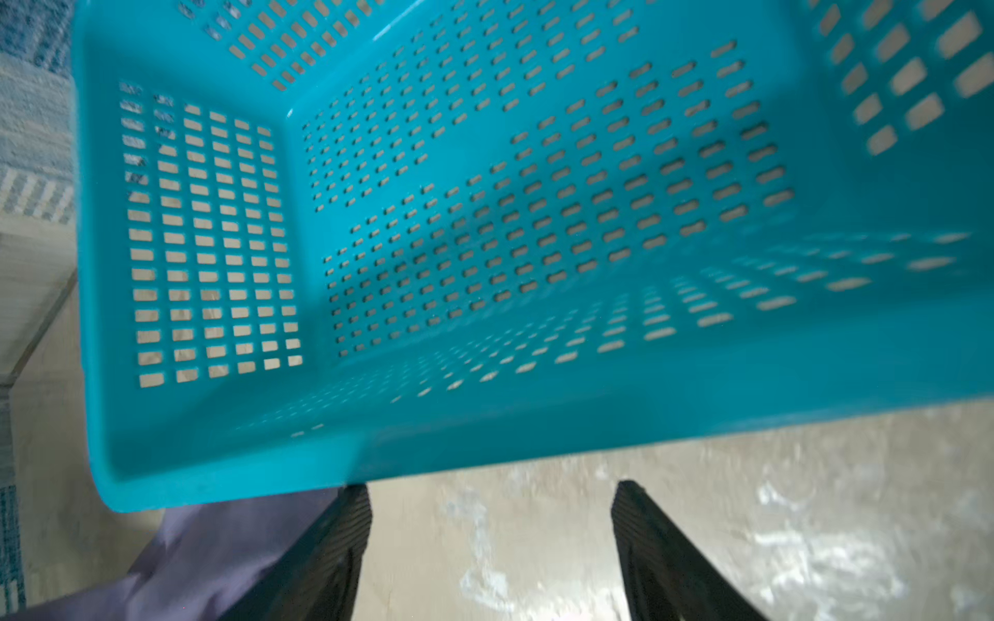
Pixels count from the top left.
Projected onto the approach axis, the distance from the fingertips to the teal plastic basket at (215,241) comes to 13.3cm.
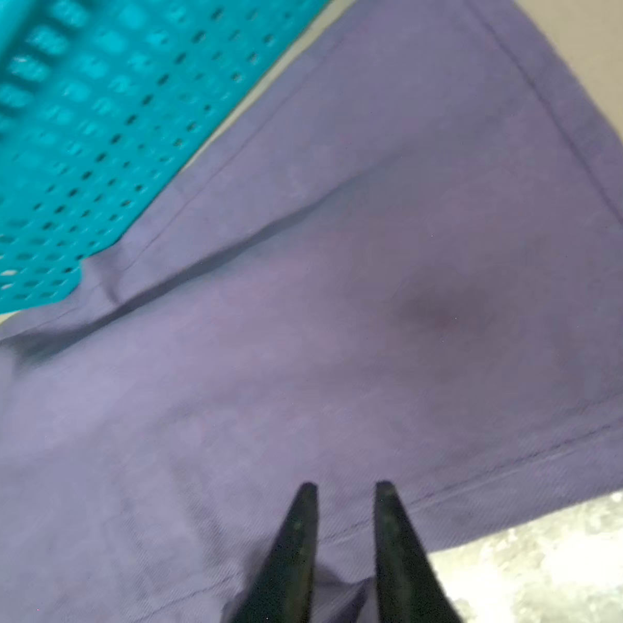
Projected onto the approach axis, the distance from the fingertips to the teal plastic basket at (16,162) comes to 7.1cm.
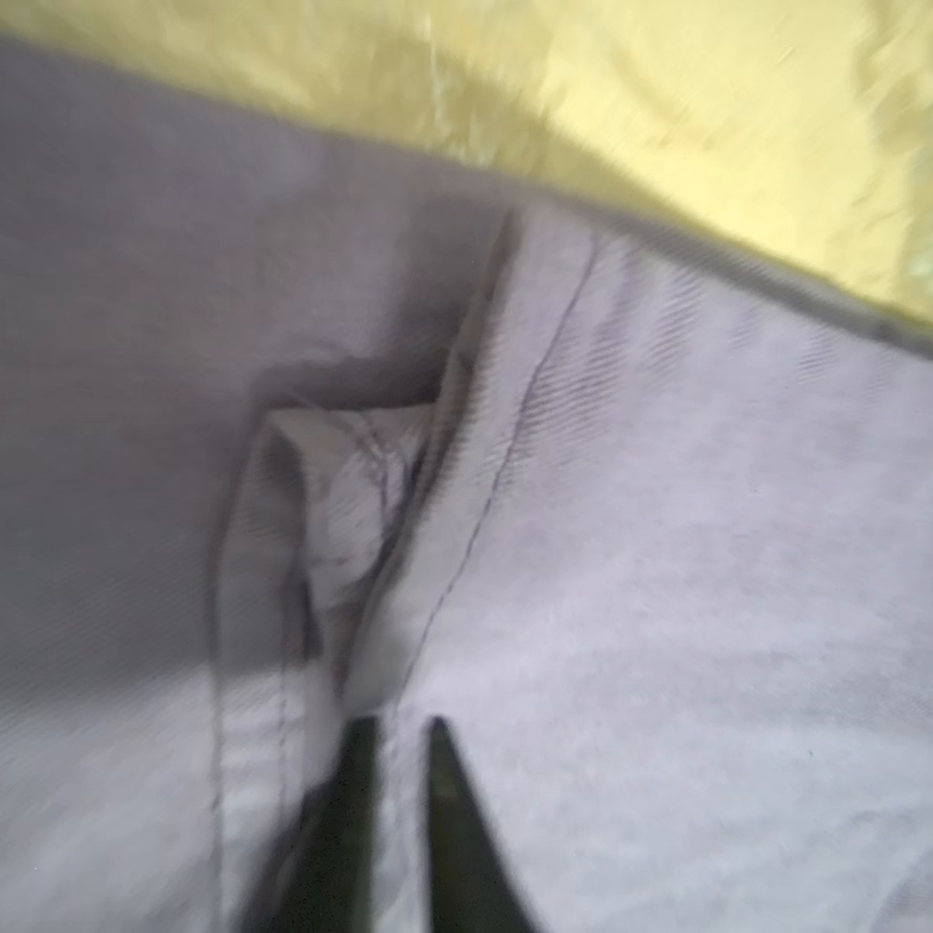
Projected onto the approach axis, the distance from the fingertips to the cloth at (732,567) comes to 4.1cm.
